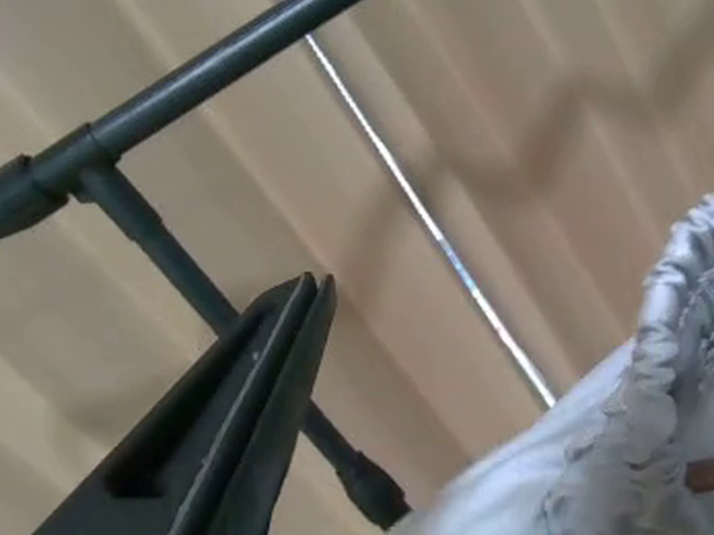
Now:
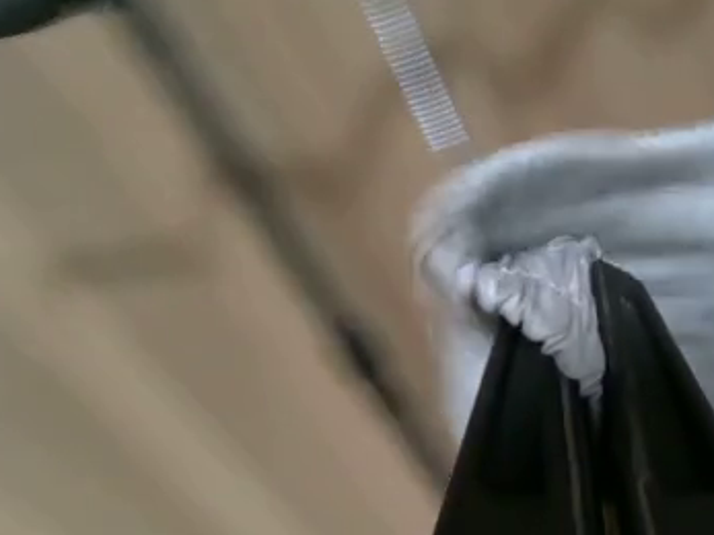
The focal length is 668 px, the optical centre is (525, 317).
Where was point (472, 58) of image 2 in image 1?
[462, 175]
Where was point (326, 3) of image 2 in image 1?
[314, 144]
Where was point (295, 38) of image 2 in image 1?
[288, 179]
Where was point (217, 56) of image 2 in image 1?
[215, 205]
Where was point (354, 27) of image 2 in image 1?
[344, 163]
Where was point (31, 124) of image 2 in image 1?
[44, 292]
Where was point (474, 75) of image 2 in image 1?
[466, 190]
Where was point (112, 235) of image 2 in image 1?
[127, 386]
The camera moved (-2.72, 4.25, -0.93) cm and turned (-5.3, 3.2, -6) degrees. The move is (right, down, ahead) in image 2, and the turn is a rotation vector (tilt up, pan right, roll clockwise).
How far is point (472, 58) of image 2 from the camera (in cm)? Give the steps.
Same point in image 1: (462, 175)
Lens distortion: small
Corrected for the turn = (462, 175) rotated by (5.3, -3.2, 6) degrees = (441, 100)
Parallax in y = 100 - 58 = 42 px
Pixels from centre = 100 - 317 = -217 px
Depth = (focal length * move down - pixels from centre * move ahead) / parallax = (668 * 4.25 - (-217) * (-0.93)) / 42 = (2839 - 201.81) / 42 = 2637.19 / 42 = 62.8 cm
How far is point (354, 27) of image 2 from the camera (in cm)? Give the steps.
Same point in image 1: (344, 163)
Lens distortion: small
Corrected for the turn = (344, 163) rotated by (5.3, -3.2, 6) degrees = (319, 72)
Parallax in y = 72 - 27 = 45 px
Pixels from centre = 72 - 317 = -245 px
Depth = (focal length * move down - pixels from centre * move ahead) / parallax = (668 * 4.25 - (-245) * (-0.93)) / 45 = (2839 - 227.85) / 45 = 2611.15 / 45 = 58.0 cm
